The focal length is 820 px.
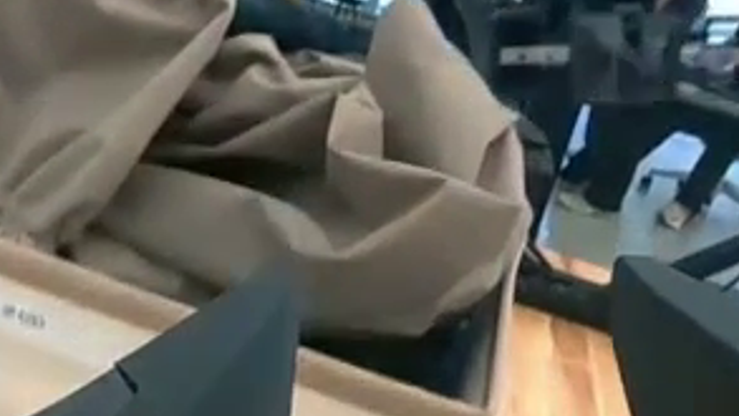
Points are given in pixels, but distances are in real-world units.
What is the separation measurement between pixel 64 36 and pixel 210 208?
68 millimetres

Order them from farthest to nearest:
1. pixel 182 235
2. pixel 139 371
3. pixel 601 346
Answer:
pixel 601 346, pixel 182 235, pixel 139 371

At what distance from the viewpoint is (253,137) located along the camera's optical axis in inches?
10.39

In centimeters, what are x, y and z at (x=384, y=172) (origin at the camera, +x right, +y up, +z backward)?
(0.4, 1.0, -23.6)

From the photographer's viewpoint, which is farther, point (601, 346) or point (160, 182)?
point (601, 346)

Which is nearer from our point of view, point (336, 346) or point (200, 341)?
point (200, 341)

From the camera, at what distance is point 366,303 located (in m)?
0.248

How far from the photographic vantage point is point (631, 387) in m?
0.098

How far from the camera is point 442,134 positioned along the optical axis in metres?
0.251

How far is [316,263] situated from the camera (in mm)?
240

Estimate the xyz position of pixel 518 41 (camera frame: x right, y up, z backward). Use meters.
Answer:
(0.105, 0.118, -0.572)

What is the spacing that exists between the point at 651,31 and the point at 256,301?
49.6 cm

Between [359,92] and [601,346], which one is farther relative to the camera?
[601,346]

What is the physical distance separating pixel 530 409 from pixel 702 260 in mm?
302

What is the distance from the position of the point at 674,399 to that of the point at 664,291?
12mm

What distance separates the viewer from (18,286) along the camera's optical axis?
0.229 m

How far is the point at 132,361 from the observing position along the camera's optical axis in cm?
7.6

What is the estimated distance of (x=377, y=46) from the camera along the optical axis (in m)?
0.276

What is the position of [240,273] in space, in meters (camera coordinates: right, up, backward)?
(-0.039, -0.019, -0.249)

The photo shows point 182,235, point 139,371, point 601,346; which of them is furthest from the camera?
point 601,346

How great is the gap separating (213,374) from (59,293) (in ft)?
0.551

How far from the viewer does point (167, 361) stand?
76mm
